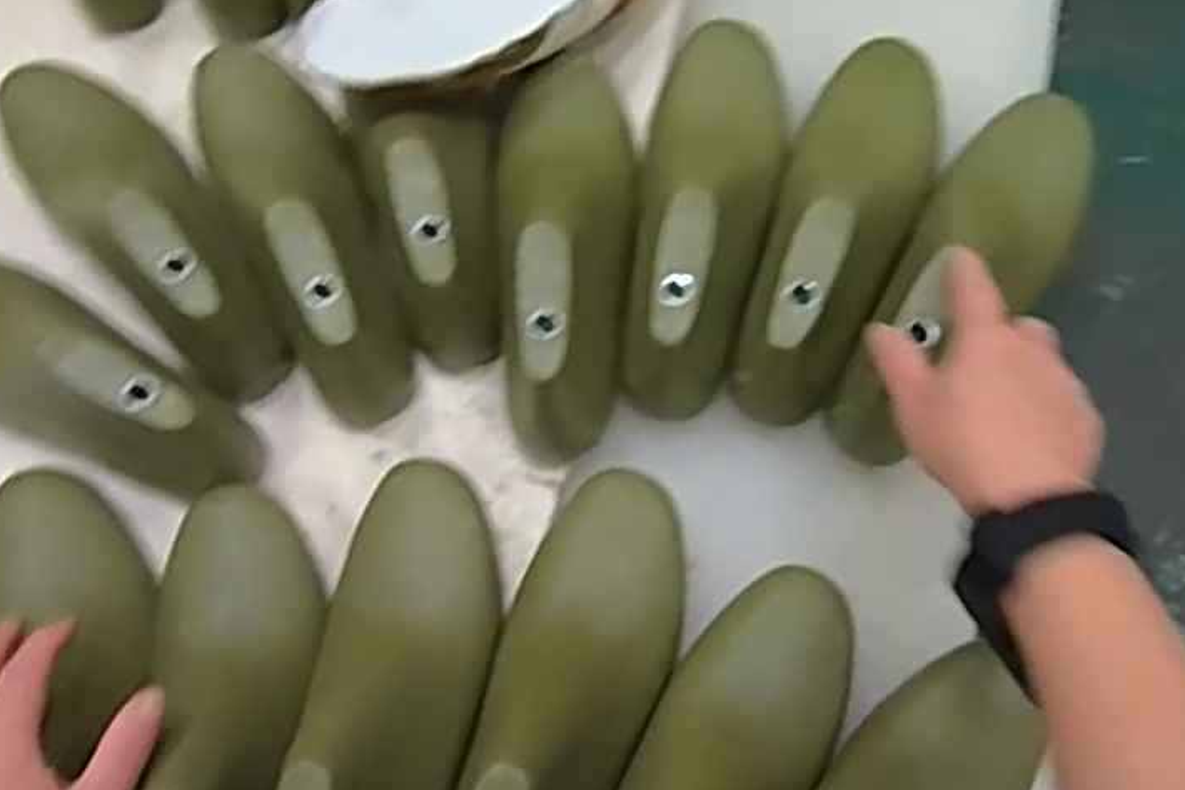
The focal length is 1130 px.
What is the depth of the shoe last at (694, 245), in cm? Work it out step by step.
Edges: (745, 27), (649, 417)
Physical size ≈ 21.8 cm
Size in the image = sqrt((745 - 649)^2 + (417 - 27)^2) = 402 px
Depth = focal length * physical size / size in the image = 1130 * 21.8 / 402 = 61.3 cm
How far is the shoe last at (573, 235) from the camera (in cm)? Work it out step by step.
Edges: (563, 58), (563, 465)
Physical size ≈ 21.9 cm
Size in the image = 465 - 58 = 407 px
Depth = focal length * physical size / size in the image = 1130 * 21.9 / 407 = 60.8 cm
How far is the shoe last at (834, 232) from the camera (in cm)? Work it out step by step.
Edges: (918, 49), (742, 412)
Physical size ≈ 22.1 cm
Size in the image = sqrt((918 - 742)^2 + (412 - 49)^2) = 403 px
Depth = focal length * physical size / size in the image = 1130 * 22.1 / 403 = 62.0 cm
